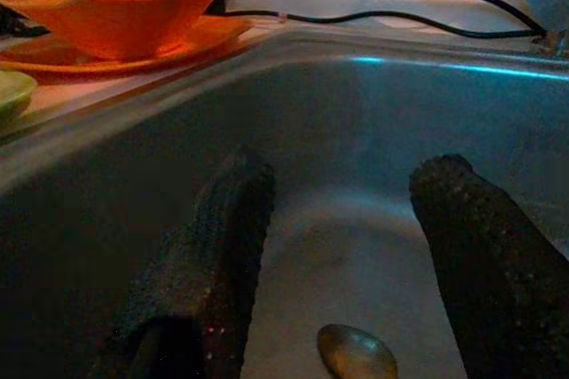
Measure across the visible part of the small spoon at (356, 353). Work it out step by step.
Physical span: about 5.3 cm
Edges: (320, 353), (393, 353)
Apparent span = 393 - 320 = 73 px
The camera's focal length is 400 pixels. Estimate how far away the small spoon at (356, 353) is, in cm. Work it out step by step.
Distance from the camera = focal length * physical span / apparent span = 400 * 5.3 / 73 = 29.0 cm
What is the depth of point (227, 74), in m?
0.331
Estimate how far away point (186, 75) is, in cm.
32.3
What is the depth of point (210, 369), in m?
0.059
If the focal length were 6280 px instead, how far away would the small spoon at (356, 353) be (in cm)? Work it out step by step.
Distance from the camera = focal length * physical span / apparent span = 6280 * 5.3 / 73 = 455.9 cm
